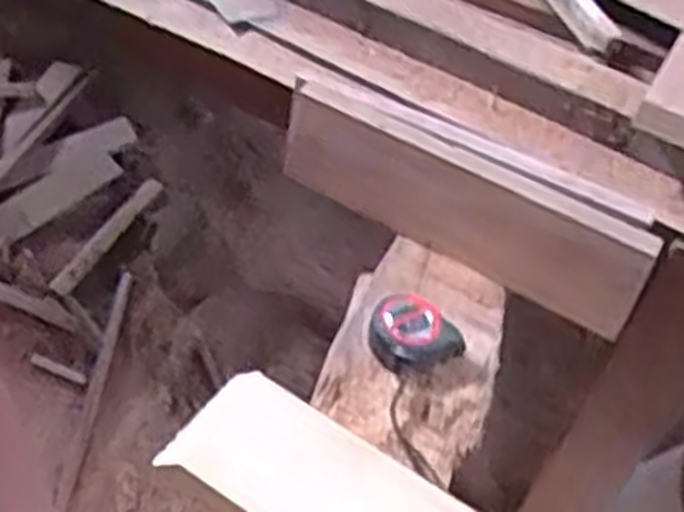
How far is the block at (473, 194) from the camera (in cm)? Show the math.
Edges: (288, 117), (639, 293)
Physical size: about 36.9 cm
Size in the image = sqrt((639 - 288)^2 + (293 - 117)^2) = 393 px
Focal length: about 1000 px
Depth = focal length * physical size / size in the image = 1000 * 36.9 / 393 = 93.9 cm
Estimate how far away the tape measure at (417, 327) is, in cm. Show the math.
Edges: (368, 336), (463, 336)
Physical size: about 8.3 cm
Size in the image = 463 - 368 = 95 px
Depth = focal length * physical size / size in the image = 1000 * 8.3 / 95 = 87.4 cm
